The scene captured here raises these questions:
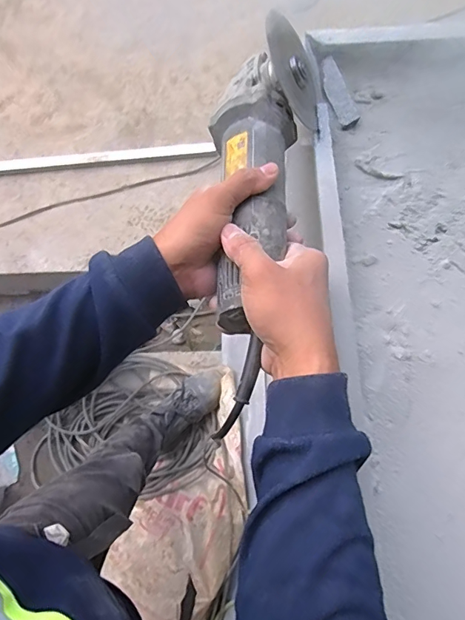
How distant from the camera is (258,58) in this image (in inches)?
16.14

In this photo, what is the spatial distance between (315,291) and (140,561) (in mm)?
1049

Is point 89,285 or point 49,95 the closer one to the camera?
point 89,285

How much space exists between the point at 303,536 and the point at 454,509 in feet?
0.58

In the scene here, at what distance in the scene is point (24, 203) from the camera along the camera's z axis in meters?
1.61

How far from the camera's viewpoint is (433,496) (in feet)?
1.18

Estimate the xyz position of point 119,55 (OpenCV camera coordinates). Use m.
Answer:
(-0.453, -1.021, 1.760)

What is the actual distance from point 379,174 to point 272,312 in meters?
0.24

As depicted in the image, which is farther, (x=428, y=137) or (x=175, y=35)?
(x=175, y=35)

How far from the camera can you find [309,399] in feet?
0.89

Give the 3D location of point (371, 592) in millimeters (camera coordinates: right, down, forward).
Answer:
(78, 159, 246)

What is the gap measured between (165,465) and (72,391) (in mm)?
982

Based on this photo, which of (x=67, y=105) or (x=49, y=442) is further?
(x=67, y=105)

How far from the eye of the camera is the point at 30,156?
165.7 centimetres

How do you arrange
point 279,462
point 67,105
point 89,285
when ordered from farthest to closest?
point 67,105 > point 89,285 > point 279,462

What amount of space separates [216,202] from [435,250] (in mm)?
226

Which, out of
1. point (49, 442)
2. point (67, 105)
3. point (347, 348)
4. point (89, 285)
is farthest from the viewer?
point (67, 105)

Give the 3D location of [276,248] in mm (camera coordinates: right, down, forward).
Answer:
(34, -48, 342)

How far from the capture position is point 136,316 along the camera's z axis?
34.6cm

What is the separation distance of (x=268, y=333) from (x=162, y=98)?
5.698ft

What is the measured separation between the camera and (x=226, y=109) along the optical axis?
0.39 meters

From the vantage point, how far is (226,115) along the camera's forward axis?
0.40 meters

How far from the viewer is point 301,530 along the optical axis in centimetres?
25.4
